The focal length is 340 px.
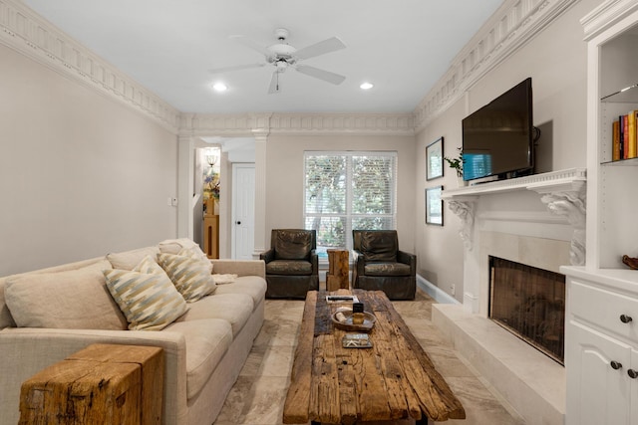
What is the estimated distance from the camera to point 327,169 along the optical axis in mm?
5496

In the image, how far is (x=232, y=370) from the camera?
2176 mm

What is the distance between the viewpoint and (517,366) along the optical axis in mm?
2033

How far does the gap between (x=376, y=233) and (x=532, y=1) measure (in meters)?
3.28

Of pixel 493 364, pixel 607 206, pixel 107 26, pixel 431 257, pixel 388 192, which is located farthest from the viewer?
pixel 388 192

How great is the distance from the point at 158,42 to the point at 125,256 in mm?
2089

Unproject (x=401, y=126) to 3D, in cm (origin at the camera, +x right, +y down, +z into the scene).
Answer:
(131, -136, 538)

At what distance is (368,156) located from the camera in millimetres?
5480

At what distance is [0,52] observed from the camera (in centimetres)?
249

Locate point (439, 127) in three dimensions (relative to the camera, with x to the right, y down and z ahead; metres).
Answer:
(1.54, -1.08, 4.33)

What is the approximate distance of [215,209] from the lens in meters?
7.59

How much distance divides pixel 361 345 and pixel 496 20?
8.78 feet

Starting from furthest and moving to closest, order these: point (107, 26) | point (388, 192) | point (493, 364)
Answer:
point (388, 192) > point (107, 26) > point (493, 364)

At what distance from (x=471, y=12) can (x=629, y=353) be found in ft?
8.21

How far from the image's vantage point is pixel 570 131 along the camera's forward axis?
201 cm

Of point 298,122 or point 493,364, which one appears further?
point 298,122

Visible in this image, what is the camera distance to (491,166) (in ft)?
8.49

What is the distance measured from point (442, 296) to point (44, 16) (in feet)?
15.7

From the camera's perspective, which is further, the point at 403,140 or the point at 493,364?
the point at 403,140

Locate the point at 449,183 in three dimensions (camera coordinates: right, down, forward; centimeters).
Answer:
(153, -34, 398)

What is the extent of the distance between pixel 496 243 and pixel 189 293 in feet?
8.04

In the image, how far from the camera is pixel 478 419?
6.11ft

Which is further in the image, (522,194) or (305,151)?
(305,151)
